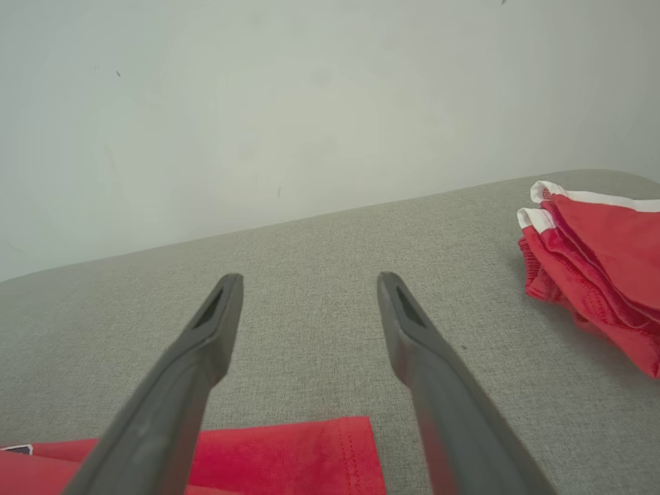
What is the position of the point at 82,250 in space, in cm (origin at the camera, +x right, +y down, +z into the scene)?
(-48.5, 0.6, 63.8)

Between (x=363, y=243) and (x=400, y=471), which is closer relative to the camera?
(x=400, y=471)

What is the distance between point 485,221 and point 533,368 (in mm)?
178

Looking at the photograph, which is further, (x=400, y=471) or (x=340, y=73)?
(x=340, y=73)

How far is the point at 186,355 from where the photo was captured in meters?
0.073

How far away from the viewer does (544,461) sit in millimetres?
161

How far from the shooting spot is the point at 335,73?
487 mm

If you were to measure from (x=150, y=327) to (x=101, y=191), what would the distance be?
40.4 cm

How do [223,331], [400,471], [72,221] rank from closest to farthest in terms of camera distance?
[223,331] < [400,471] < [72,221]

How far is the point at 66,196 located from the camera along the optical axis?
0.579 m

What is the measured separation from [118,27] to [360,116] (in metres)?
0.366

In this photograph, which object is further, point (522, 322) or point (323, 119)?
point (323, 119)

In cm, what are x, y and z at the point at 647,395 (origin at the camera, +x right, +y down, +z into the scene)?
(16.7, 7.8, 17.5)

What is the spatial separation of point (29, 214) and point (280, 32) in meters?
0.561

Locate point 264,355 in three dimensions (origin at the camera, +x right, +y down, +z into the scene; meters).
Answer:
(-0.048, 0.079, 0.246)

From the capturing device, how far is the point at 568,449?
0.535 ft

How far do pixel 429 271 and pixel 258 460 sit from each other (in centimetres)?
18.9

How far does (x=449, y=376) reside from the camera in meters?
0.071

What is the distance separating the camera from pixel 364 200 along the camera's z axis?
589mm

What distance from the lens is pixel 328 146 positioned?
0.542 m

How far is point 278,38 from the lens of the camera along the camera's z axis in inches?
18.24

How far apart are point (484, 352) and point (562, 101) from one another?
18.72 inches

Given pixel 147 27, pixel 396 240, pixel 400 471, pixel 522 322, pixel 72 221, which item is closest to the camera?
pixel 400 471
